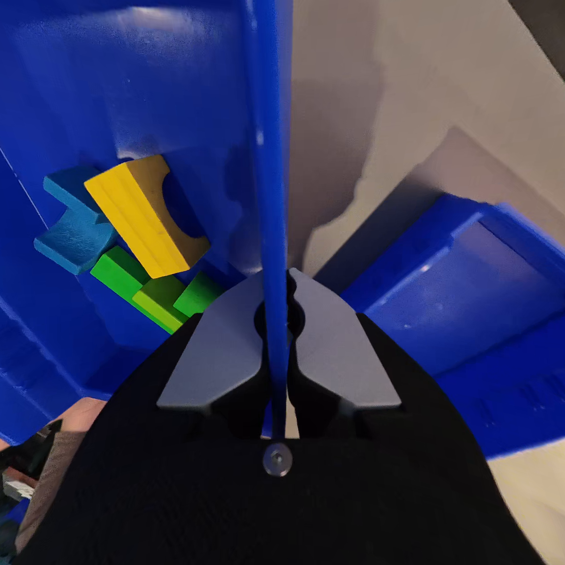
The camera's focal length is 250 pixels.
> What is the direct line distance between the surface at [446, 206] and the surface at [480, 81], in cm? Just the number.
9.1
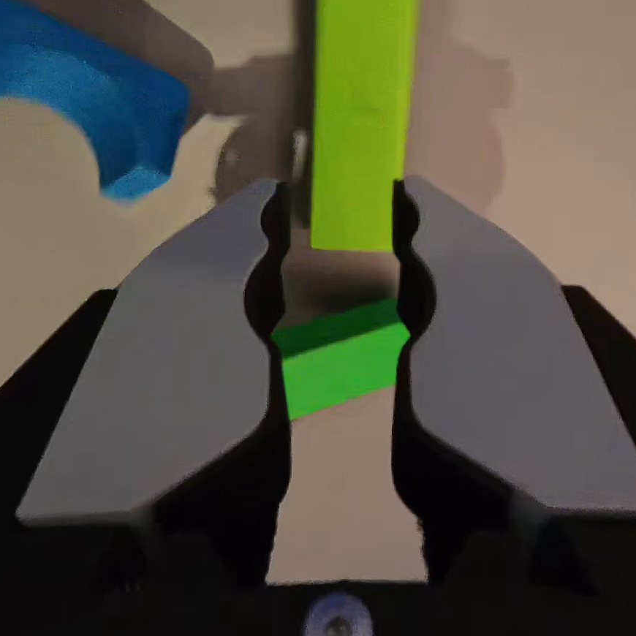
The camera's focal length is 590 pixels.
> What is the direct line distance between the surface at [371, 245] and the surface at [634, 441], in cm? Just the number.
12.2
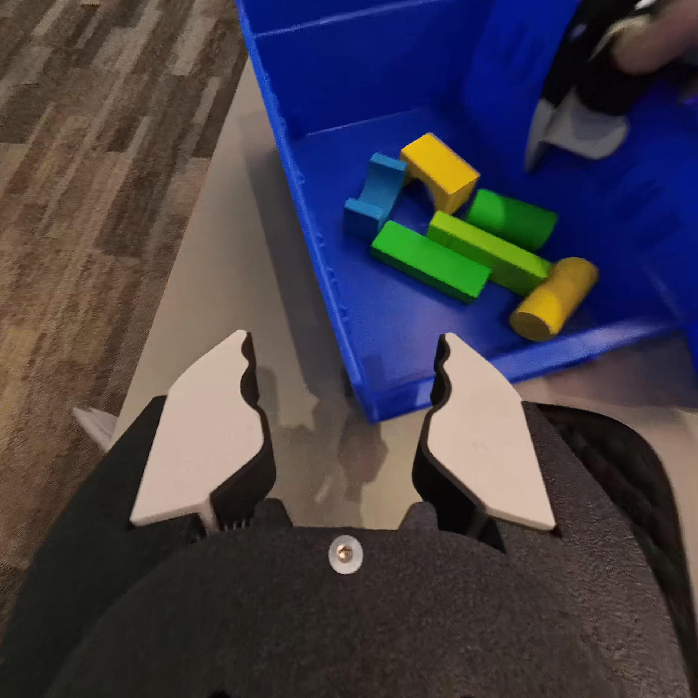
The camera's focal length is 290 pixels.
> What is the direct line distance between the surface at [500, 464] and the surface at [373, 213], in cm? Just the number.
20.2
